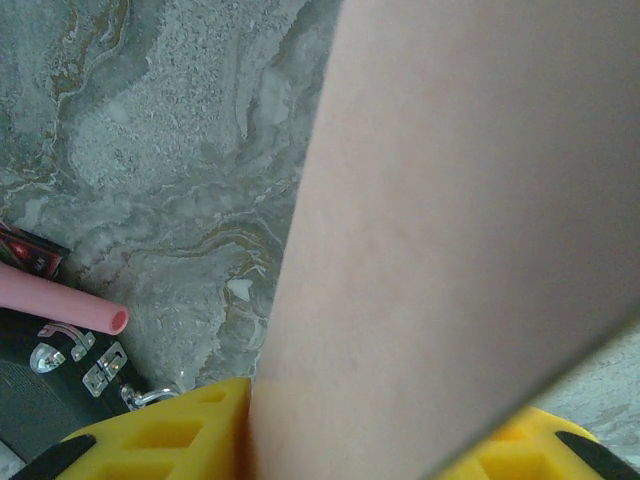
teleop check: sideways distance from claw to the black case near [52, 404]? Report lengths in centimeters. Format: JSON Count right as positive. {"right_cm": -22.1}
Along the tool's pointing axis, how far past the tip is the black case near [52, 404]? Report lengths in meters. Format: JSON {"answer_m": 0.161}
